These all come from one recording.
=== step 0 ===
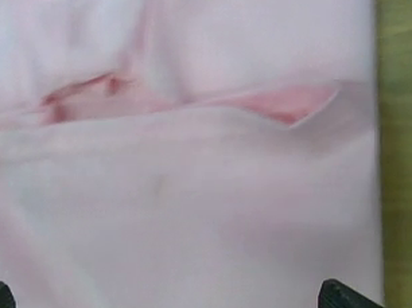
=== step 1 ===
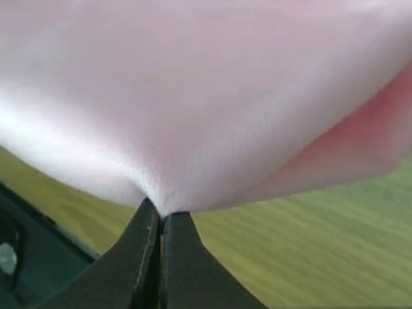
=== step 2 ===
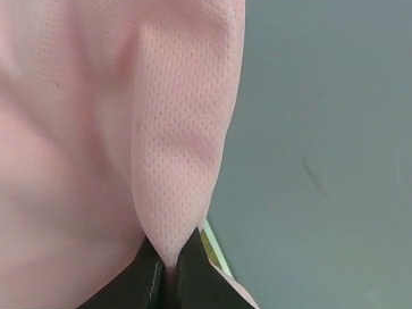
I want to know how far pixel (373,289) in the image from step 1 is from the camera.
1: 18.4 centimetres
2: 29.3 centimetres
2
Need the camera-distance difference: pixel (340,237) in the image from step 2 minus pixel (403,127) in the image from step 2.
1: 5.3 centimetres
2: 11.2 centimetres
1
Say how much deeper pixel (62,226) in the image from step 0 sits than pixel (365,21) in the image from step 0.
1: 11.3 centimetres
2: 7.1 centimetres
2
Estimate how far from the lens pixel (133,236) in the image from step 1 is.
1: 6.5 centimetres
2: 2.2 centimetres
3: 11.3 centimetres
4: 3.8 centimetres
3
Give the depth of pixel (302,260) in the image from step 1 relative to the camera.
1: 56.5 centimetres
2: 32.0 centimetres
2
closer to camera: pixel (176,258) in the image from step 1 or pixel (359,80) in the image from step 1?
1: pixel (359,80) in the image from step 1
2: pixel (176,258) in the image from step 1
2
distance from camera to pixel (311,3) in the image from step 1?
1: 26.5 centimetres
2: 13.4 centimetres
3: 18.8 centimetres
1
